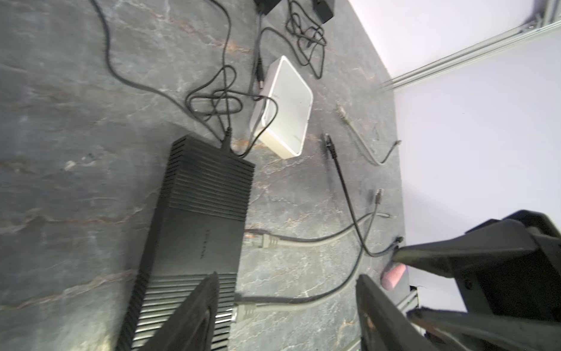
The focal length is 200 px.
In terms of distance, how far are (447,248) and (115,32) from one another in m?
0.270

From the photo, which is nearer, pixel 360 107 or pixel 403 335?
pixel 403 335

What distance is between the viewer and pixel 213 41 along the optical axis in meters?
0.204

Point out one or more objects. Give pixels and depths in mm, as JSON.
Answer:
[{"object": "white box", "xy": [287, 106], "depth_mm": 242}, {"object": "black ribbed switch", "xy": [196, 221], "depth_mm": 147}]

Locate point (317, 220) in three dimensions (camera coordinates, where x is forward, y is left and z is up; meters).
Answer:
(0.299, -0.055, -0.061)

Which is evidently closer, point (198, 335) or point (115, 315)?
point (198, 335)

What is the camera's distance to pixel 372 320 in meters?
0.077

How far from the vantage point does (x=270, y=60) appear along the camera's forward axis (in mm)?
264

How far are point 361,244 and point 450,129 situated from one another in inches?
22.59

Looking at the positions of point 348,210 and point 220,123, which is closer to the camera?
point 220,123

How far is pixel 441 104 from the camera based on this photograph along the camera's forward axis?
709 millimetres

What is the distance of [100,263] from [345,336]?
0.344 meters

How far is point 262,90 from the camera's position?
0.238m

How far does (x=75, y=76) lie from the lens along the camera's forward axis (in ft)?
0.418

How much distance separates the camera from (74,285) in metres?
0.118

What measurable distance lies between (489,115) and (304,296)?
789 mm

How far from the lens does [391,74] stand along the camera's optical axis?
78.6 centimetres

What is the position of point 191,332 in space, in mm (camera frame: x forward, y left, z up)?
(70, 31, -50)
